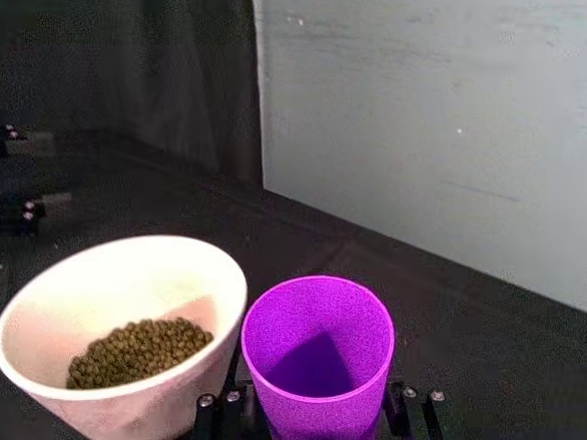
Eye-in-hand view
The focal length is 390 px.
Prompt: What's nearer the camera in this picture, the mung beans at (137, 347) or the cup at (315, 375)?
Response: The cup.

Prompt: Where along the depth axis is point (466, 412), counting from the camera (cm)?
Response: 25.5 cm.

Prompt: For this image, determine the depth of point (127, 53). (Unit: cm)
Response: 72.9 cm.

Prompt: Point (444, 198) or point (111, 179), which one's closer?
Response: Point (111, 179).

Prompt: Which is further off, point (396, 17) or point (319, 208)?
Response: Point (319, 208).

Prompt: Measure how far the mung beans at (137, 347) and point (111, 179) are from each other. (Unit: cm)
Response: 36.0 cm.

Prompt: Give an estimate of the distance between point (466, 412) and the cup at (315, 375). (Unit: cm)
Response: 14.5 cm.

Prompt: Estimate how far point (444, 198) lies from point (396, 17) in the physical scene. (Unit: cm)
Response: 30.5 cm.

